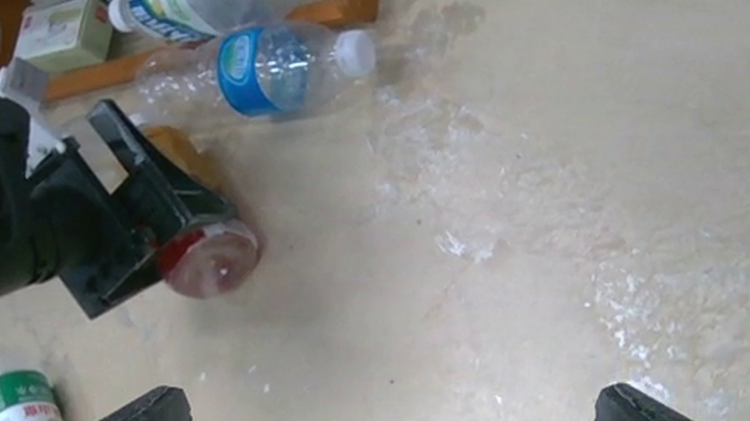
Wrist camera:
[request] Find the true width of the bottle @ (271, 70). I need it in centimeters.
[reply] around 6.3 cm
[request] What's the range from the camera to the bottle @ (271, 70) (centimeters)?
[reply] around 54.0 cm
